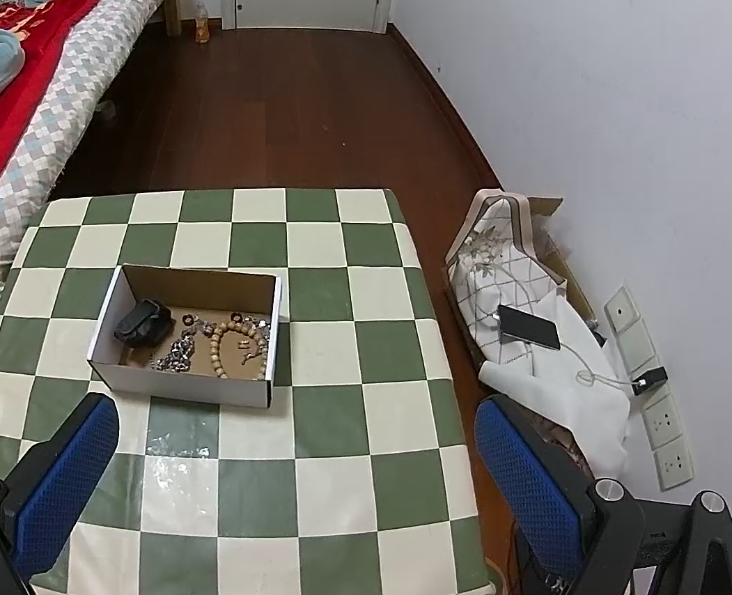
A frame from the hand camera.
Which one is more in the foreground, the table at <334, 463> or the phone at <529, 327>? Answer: The table
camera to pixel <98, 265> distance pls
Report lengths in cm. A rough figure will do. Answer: 48 centimeters
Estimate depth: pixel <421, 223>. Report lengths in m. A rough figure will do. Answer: 1.27 meters
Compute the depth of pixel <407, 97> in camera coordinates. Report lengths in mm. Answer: 1714 millimeters
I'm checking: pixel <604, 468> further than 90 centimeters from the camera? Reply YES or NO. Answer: NO
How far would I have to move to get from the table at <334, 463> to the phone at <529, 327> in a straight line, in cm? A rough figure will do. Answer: 59 centimeters
